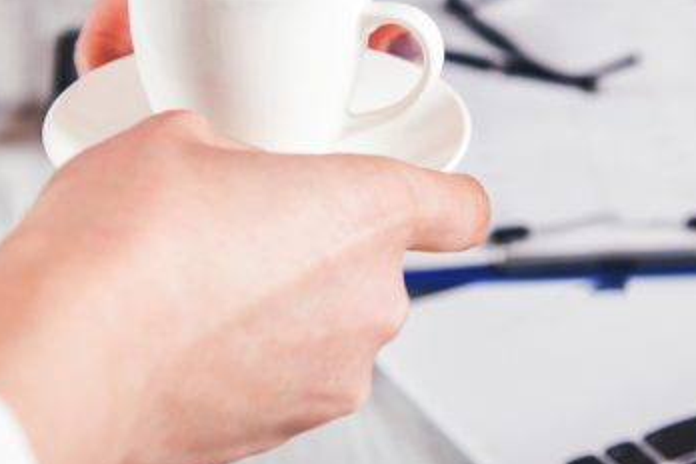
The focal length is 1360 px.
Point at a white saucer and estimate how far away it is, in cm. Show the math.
Pixel: (375, 89)
Edges: (51, 109), (467, 117)
Apparent size = √((467 − 51)² + (117 − 109)²) = 416 px
Real size ≈ 13.5 cm
Distance = focal length × real size / apparent size = 1360 × 13.5 / 416 = 44.1 cm
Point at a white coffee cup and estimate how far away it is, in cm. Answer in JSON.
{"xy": [267, 35], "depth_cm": 40.1}
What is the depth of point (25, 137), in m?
0.572
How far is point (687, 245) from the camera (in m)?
0.498
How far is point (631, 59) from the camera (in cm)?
61.0
